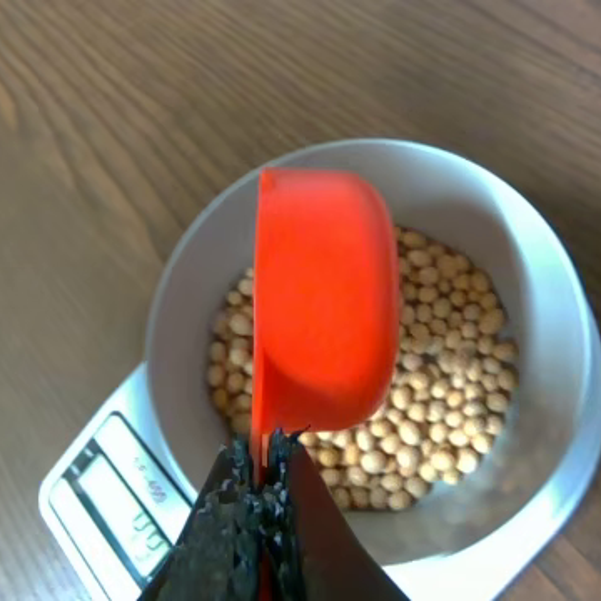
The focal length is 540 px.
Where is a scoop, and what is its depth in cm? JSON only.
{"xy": [328, 303], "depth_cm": 10.6}
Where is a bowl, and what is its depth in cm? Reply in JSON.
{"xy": [446, 197], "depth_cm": 16.2}
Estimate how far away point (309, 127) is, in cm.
27.0
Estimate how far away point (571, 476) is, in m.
0.161
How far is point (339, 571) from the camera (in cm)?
5.7
